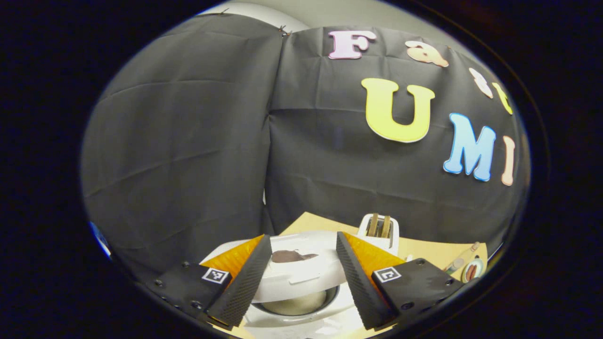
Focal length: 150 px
How far away from the viewer does pixel column 231, row 256 sit? Tell me briefly.
Maybe 9.3 centimeters.
camera to pixel column 247, row 205 distance pls
Tell me briefly.
Its depth is about 81.7 centimeters.
Tell me how far into the scene pixel column 282, row 141 sits, measured from the camera. Tell me briefly.
80.8 centimeters.
depth from camera for pixel column 224, row 233
Tell me briefly.
72.7 centimeters from the camera.
Looking at this photo, is pixel column 382, row 71 or pixel column 286, row 133 farther from where the picture was taken? Tell me briefly.
Pixel column 286, row 133 is further away.
